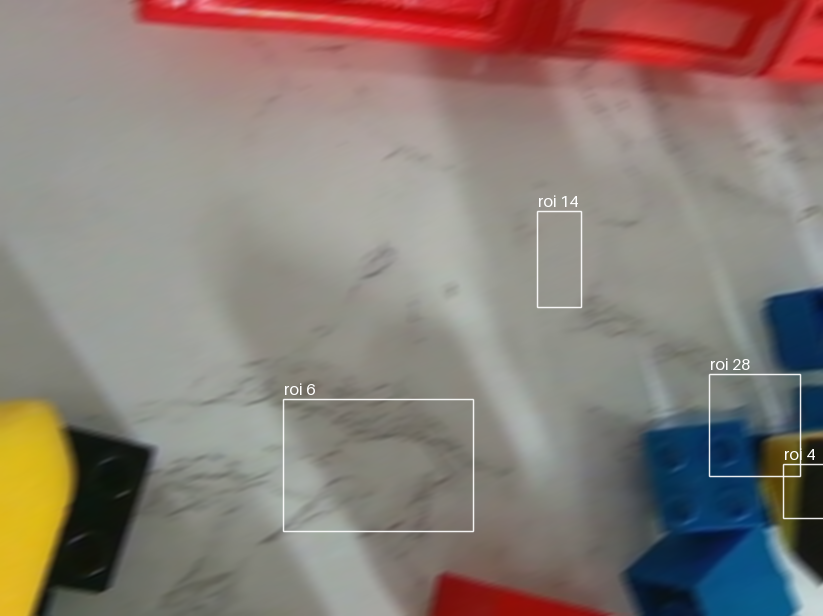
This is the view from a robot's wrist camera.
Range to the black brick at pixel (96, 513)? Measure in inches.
The camera is separated from the black brick at pixel (96, 513) by 6.6 inches.
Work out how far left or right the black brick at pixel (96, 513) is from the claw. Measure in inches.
Seen from the wrist camera, the black brick at pixel (96, 513) is offset from the fingertips by 3.1 inches to the left.
